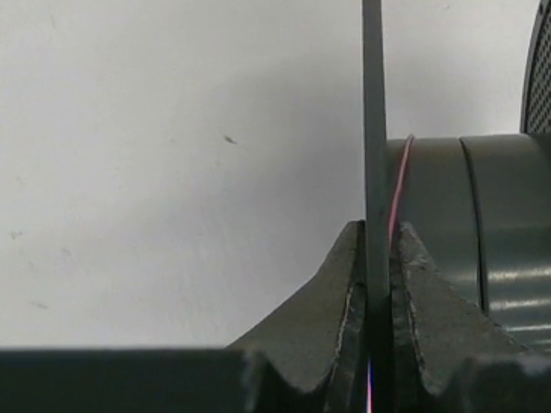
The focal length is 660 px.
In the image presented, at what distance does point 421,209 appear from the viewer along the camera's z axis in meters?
0.16

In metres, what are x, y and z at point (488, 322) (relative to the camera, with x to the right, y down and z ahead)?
(0.029, 0.016, 0.086)

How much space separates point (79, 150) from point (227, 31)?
100mm

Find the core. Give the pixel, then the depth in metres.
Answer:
[530, 227], 0.157 metres

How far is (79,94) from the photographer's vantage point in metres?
0.37

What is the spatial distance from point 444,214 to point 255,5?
0.731 feet

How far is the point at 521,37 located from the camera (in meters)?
0.32

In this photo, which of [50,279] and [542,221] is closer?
[542,221]

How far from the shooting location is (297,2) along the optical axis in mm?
345

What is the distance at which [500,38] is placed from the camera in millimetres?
324

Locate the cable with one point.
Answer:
(397, 200)

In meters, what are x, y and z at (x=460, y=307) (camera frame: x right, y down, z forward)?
(0.027, 0.015, 0.092)

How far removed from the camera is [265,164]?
348 mm

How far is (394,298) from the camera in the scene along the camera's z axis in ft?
0.33

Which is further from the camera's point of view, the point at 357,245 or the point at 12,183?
the point at 12,183

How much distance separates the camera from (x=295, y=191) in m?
0.34

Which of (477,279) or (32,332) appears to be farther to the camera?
(32,332)

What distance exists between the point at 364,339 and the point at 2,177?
32.7 cm

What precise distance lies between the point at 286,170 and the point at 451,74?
9.9 cm
